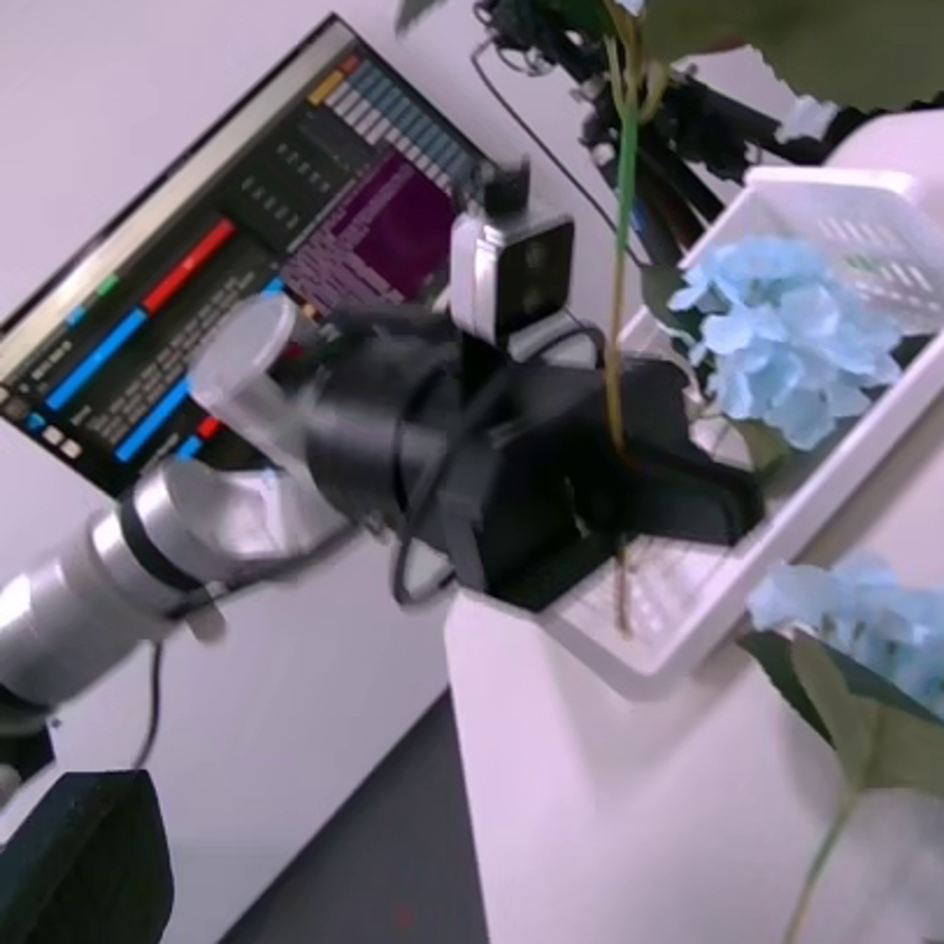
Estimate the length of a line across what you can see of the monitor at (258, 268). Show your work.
True size ~ 111.3 cm
Endpoints: (57, 457), (431, 107)
Size in pixels = sqrt((431 - 57)**2 + (457 - 107)**2) = 512 px
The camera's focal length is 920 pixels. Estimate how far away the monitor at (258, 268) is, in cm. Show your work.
Distance = focal length * true size / size in pixels = 920 * 111.3 / 512 = 200.0 cm
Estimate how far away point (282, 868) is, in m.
2.604
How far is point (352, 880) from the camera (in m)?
2.306
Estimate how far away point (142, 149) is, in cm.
214.0
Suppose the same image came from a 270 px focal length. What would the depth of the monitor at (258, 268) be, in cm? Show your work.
Distance = focal length * true size / size in pixels = 270 * 111.3 / 512 = 58.7 cm
